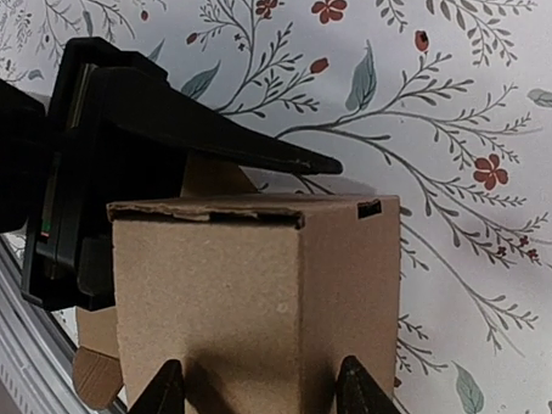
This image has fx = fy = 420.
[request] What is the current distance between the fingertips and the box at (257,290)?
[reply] 2.8 cm.
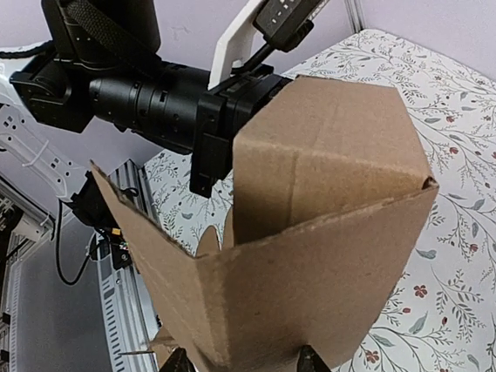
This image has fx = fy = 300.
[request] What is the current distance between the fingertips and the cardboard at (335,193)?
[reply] 6.3 cm.
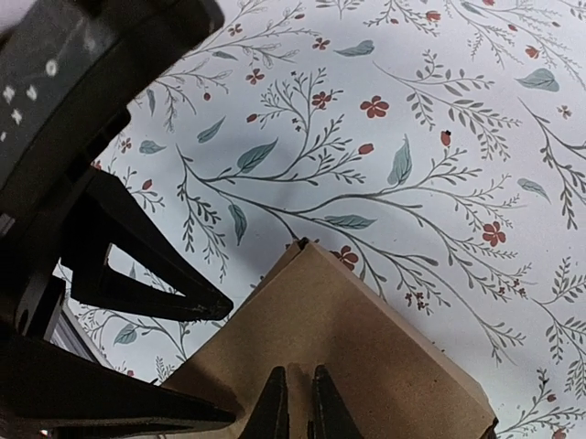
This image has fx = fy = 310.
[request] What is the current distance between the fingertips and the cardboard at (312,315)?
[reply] 2.4 cm.
